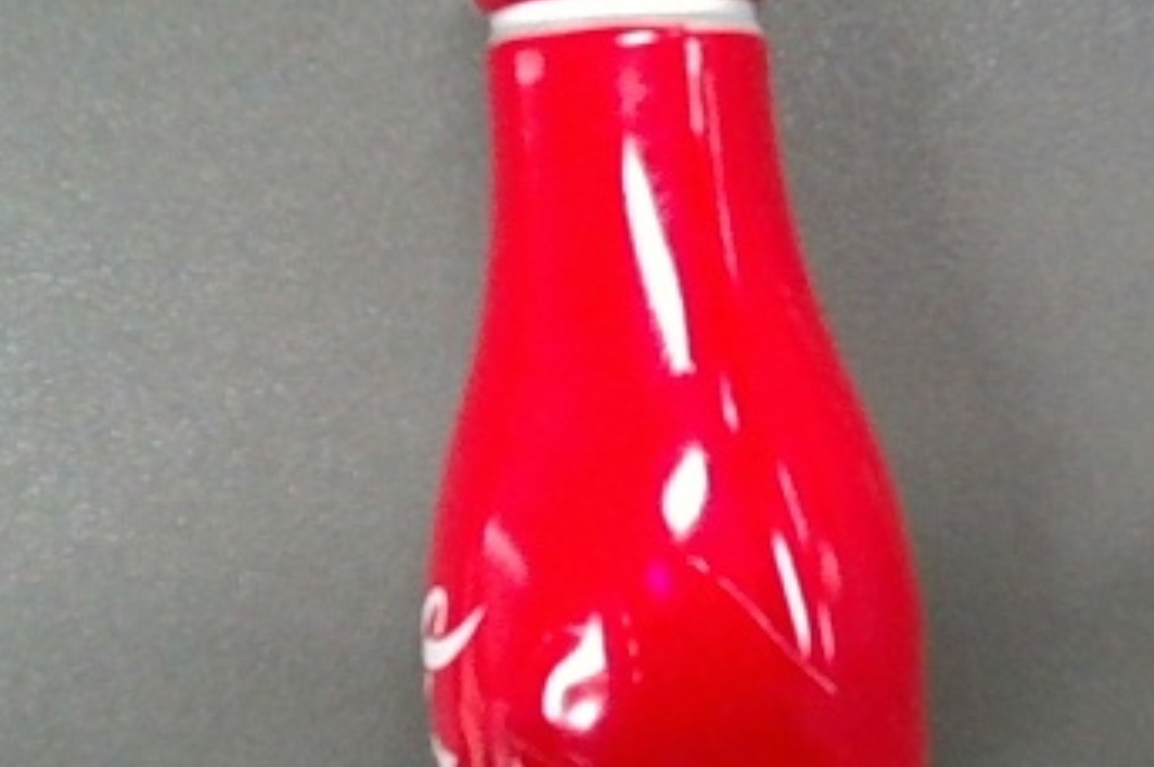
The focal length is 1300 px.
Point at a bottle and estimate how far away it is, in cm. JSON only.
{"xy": [671, 613], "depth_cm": 11.7}
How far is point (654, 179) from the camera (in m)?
0.118
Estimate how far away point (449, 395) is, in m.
0.159
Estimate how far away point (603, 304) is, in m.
0.119
